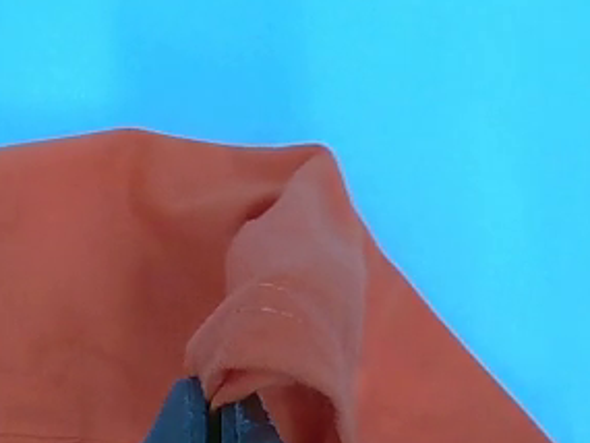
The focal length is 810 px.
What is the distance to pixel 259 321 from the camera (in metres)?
0.136

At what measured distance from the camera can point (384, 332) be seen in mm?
276

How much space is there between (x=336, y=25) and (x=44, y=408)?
0.210 metres

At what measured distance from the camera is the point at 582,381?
31.1 cm

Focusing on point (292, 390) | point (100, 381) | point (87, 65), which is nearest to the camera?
point (292, 390)

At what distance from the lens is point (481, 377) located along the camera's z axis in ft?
0.905

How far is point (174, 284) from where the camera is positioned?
261 mm

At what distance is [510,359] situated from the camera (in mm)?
310

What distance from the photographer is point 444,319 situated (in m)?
0.312

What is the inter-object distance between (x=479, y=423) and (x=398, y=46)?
17.2 cm

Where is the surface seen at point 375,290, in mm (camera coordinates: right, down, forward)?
(27, 24, 282)

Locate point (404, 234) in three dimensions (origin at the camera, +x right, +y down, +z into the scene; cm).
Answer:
(4.2, 0.6, 32.4)

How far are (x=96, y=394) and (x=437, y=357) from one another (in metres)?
0.114

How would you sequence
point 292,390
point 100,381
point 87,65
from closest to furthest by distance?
1. point 292,390
2. point 100,381
3. point 87,65

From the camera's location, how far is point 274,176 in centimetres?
28.7

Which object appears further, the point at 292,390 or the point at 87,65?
the point at 87,65

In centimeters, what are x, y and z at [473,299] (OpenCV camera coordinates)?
(6.7, 3.0, 31.8)

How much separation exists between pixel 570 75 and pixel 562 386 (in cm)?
14.2

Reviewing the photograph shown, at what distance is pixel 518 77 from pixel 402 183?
0.078 metres

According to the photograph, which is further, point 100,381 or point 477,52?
point 477,52

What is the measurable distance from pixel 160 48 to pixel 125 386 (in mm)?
154

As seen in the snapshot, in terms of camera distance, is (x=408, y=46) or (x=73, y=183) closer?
(x=73, y=183)

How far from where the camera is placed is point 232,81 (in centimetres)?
33.8
